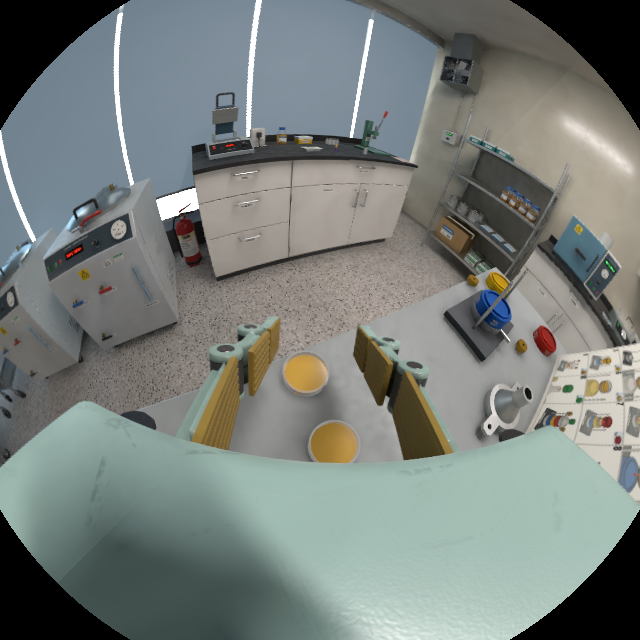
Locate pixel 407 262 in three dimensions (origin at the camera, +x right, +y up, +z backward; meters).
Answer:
(0.808, 0.531, -1.918)

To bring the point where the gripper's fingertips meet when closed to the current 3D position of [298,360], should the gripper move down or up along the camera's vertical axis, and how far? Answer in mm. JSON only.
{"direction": "down", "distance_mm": 27}

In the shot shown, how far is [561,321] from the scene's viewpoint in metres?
0.881

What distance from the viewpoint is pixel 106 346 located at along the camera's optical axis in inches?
37.29

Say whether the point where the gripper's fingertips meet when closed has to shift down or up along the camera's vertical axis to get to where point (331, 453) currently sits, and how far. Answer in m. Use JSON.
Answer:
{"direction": "down", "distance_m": 0.118}

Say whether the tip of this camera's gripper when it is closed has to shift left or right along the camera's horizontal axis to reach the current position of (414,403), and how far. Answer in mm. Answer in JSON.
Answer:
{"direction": "right", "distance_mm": 46}

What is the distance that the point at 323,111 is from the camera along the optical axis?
1362 millimetres

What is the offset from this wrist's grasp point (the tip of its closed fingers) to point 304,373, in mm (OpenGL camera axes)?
(-17, -42, -63)

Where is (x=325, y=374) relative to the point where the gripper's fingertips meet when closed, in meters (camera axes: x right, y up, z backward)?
(0.008, -0.043, -0.065)

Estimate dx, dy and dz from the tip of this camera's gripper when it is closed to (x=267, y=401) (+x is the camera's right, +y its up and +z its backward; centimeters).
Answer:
(-5.9, -7.1, -4.3)

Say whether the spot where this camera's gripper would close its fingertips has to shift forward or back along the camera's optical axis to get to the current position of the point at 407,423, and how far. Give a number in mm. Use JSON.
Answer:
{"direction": "back", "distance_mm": 101}

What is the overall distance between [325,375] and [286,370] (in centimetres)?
4.7

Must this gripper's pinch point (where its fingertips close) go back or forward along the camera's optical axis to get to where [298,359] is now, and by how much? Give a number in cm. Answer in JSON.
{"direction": "forward", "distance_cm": 7.4}

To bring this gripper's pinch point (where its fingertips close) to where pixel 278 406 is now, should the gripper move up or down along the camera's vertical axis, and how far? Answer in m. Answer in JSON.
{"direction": "down", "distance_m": 0.076}

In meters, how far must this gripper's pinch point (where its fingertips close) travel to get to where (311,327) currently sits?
1.161

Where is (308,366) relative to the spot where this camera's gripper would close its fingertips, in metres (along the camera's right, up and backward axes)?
(-0.012, -0.034, -0.070)

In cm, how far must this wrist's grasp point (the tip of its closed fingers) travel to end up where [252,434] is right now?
12.7

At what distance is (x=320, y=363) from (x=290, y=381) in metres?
0.044

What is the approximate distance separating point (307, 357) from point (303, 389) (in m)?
0.043

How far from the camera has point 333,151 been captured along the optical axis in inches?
46.95
